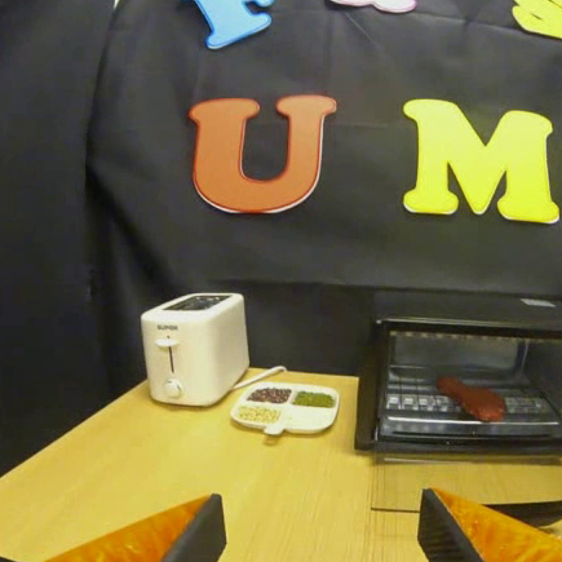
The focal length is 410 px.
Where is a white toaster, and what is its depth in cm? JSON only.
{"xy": [193, 326], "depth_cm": 54.0}
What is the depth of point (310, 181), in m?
0.765
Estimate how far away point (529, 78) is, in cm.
68.4
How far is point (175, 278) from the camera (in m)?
0.803
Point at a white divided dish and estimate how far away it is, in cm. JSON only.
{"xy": [256, 414], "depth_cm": 54.8}
